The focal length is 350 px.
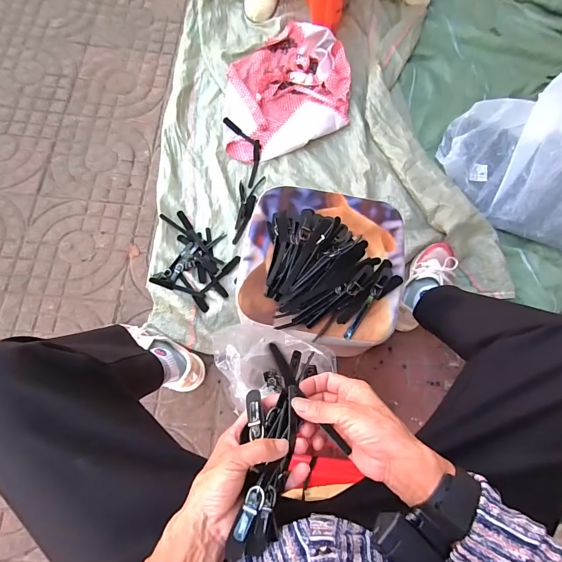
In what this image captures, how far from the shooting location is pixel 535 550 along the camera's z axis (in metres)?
0.262

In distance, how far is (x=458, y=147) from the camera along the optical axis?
2.919ft

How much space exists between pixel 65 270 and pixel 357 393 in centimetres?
76.8

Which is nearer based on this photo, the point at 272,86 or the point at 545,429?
the point at 545,429

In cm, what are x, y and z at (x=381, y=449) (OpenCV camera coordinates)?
(8.7, 14.7, 30.8)

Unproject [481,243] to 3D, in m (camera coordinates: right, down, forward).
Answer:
(0.486, -0.090, 0.854)

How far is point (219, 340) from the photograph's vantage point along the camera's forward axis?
60.7 centimetres

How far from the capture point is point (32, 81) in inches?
40.42

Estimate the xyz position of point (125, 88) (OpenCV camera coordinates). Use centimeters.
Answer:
(-44.9, -55.7, 102.1)

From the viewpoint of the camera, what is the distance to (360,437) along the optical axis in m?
0.318

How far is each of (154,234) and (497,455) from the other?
2.578ft

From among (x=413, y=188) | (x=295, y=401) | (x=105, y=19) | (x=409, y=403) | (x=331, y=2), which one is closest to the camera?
(x=295, y=401)

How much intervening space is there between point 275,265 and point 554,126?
0.838 meters

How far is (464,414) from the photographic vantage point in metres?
0.420

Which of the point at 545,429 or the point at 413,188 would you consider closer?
the point at 545,429

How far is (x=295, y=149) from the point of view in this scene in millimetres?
956

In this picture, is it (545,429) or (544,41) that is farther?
(544,41)

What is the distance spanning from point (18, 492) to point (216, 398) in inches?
18.29

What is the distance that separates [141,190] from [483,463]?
89.9cm

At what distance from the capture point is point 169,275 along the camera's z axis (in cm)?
82.9

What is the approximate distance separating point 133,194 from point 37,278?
0.300 metres

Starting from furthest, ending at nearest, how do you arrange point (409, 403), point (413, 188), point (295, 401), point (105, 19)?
point (105, 19) > point (413, 188) > point (409, 403) > point (295, 401)

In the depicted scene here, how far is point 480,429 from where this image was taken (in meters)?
0.400
